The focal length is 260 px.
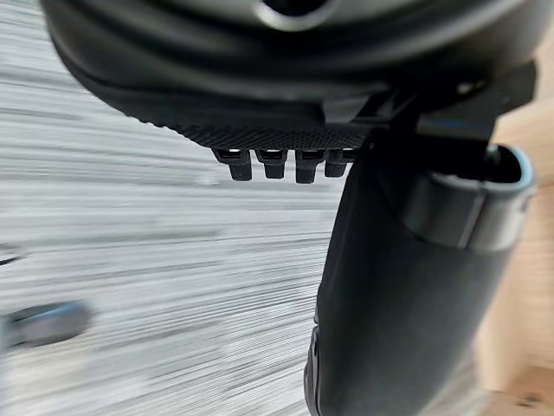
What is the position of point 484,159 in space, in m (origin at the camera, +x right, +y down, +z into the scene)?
(0.037, -0.012, 0.050)

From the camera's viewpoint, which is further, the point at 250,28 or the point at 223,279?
the point at 223,279

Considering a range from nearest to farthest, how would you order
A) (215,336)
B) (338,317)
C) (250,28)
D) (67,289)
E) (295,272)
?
1. (250,28)
2. (338,317)
3. (67,289)
4. (215,336)
5. (295,272)

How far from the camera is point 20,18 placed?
487 mm

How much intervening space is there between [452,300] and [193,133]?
0.073m

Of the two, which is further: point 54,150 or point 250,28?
point 54,150

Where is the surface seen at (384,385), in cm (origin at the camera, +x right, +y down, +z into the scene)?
(2.3, 3.9, 6.2)

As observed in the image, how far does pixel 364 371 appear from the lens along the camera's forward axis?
0.061m

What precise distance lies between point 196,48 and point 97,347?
2.069 feet

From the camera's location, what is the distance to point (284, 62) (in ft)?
0.137

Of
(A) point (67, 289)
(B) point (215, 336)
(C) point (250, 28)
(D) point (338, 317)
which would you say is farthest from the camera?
(B) point (215, 336)

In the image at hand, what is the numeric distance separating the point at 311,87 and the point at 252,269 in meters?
0.677

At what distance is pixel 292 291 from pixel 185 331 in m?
0.302

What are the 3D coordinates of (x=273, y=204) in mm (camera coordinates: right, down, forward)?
(-46, -51, 763)

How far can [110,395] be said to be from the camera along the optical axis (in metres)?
0.492

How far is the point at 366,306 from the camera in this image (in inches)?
2.16

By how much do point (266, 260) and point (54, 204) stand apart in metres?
0.468

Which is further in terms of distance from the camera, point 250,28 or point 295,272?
point 295,272

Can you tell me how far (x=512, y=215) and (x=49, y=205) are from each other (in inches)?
25.71

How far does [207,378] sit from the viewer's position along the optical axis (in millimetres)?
598

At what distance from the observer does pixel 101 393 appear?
1.590 ft

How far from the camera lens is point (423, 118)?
47mm

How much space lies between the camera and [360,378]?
0.205 ft
